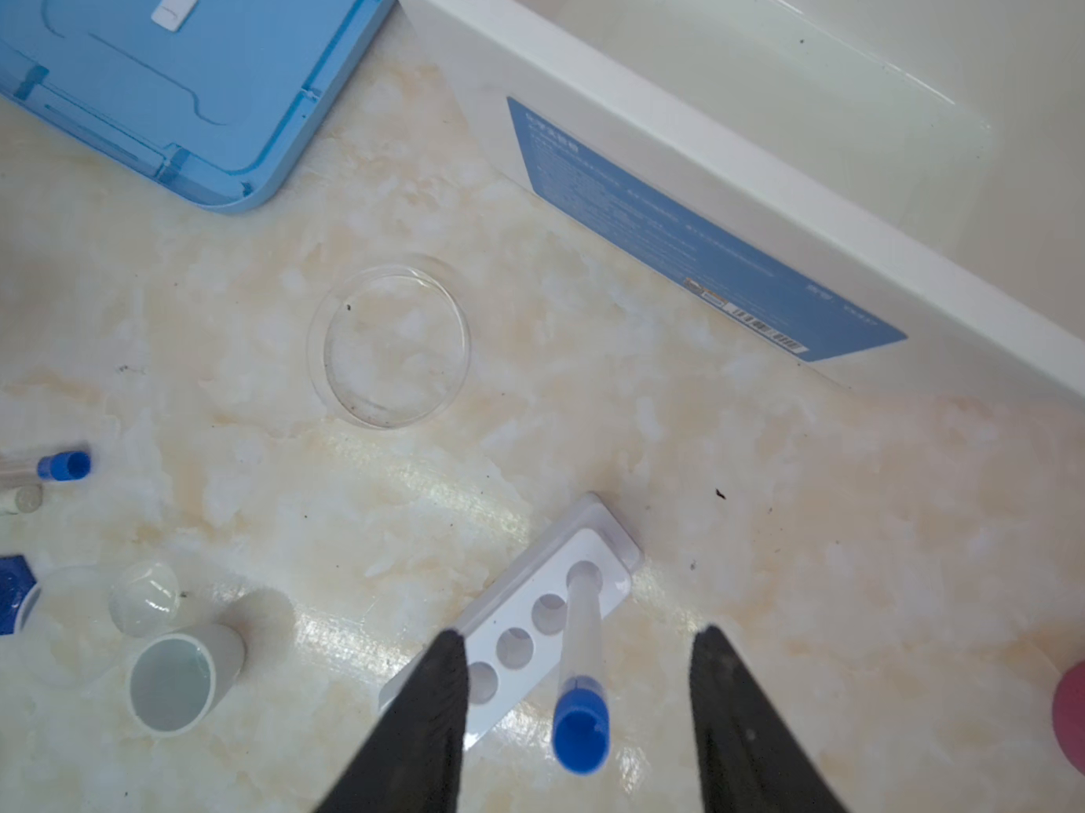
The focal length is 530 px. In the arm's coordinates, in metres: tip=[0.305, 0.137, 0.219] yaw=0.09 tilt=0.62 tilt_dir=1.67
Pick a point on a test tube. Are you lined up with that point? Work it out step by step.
Test tube: pixel (580, 722)
Spot straight below the gripper: (572, 514)
Error right in the picture: about 0.003 m
Error up in the picture: about -0.031 m
Picture right, in the arm's axes = (cos(yaw), sin(yaw)) = (cos(0.09), sin(0.09)) = (0.996, 0.090)
Picture up, in the arm's axes = (-sin(yaw), cos(yaw)) = (-0.090, 0.996)
Move = error right * picture right + error up * picture up = 0.003 * (0.996, 0.090) + (-0.031) * (-0.090, 0.996) = (0.006, -0.031) m
New position = tip + move = (0.305, 0.137) + (0.006, -0.031) = (0.311, 0.106) m
Length of the move = sqrt(0.006^2 + (-0.031)^2) = 0.032 m
Lined up (within 0.02 m)? 0.032 >= 0.02, so no
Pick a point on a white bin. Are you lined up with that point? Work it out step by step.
White bin: pixel (983, 100)
Spot straight below the gripper: (572, 514)
Error right in the picture: about 0.249 m
Error up in the picture: about 0.226 m
Picture right, in the arm's axes = (cos(yaw), sin(yaw)) = (cos(0.09), sin(0.09)) = (0.996, 0.090)
Picture up, in the arm's axes = (-sin(yaw), cos(yaw)) = (-0.090, 0.996)
Move = error right * picture right + error up * picture up = 0.249 * (0.996, 0.090) + 0.226 * (-0.090, 0.996) = (0.228, 0.248) m
New position = tip + move = (0.305, 0.137) + (0.228, 0.248) = (0.533, 0.385) m
Length of the move = sqrt(0.228^2 + 0.248^2) = 0.337 m
Lined up (within 0.02 m)? 0.337 >= 0.02, so no
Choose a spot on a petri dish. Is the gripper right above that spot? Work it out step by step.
Petri dish: pixel (386, 349)
Spot straight below the gripper: (572, 514)
Error right in the picture: about -0.110 m
Error up in the picture: about 0.089 m
Picture right, in the arm's axes = (cos(yaw), sin(yaw)) = (cos(0.09), sin(0.09)) = (0.996, 0.090)
Picture up, in the arm's axes = (-sin(yaw), cos(yaw)) = (-0.090, 0.996)
Move = error right * picture right + error up * picture up = -0.110 * (0.996, 0.090) + 0.089 * (-0.090, 0.996) = (-0.118, 0.079) m
New position = tip + move = (0.305, 0.137) + (-0.118, 0.079) = (0.187, 0.216) m
Length of the move = sqrt((-0.118)^2 + 0.079^2) = 0.142 m
Lined up (within 0.02 m)? 0.142 >= 0.02, so no
